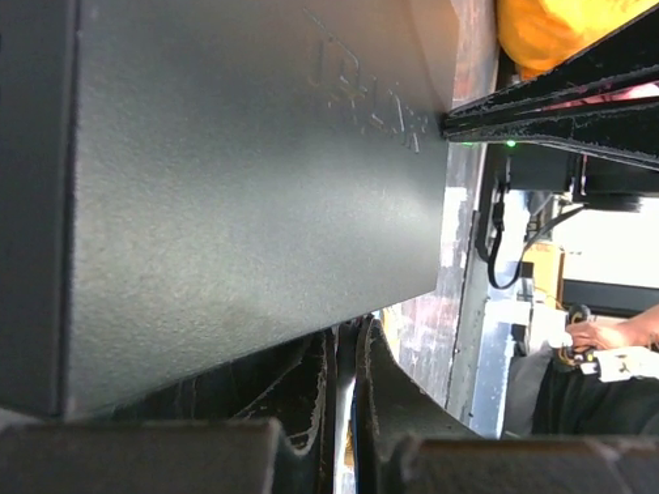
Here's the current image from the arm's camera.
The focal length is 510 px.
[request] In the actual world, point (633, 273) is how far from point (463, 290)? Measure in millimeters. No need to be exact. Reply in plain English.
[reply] Roughly 4187 millimeters.
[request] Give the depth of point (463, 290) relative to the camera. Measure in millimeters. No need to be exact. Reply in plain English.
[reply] The depth is 403 millimeters.
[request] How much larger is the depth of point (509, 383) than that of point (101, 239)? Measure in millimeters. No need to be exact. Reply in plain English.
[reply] Roughly 909 millimeters.
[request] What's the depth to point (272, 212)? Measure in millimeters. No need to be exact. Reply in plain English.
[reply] Close to 79 millimeters.
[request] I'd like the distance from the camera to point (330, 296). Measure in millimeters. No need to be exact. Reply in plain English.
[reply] It's about 101 millimeters away.
